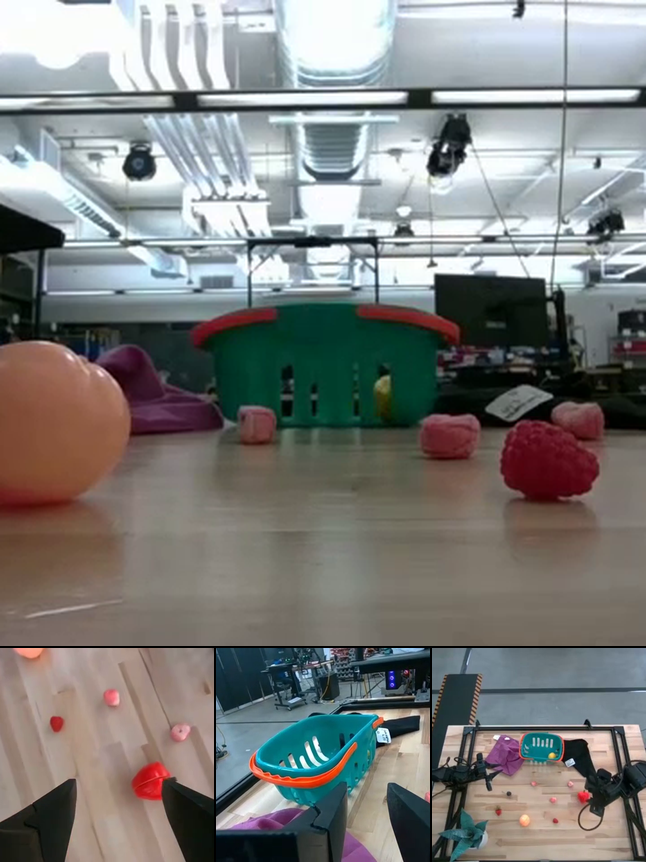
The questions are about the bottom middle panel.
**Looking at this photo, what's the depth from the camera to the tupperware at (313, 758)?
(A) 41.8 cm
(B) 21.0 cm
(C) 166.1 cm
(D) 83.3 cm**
(A) 41.8 cm

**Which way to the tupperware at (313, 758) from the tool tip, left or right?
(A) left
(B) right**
(A) left

